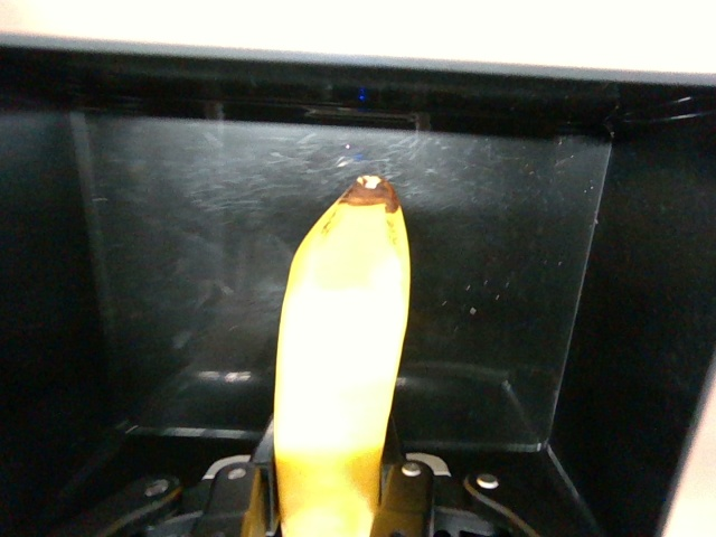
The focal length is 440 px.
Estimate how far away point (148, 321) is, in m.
0.245
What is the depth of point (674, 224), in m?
0.183
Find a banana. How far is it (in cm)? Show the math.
Position in the image: (344, 313)
Opposite edges: (278, 349), (398, 364)
Span in the image = sqrt((398 - 278)^2 + (364 - 349)^2) = 121 px
Actual span: about 3.7 cm
Depth = focal length * actual span / span in the image = 440 * 3.7 / 121 = 13.5 cm
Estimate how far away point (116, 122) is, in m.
0.218
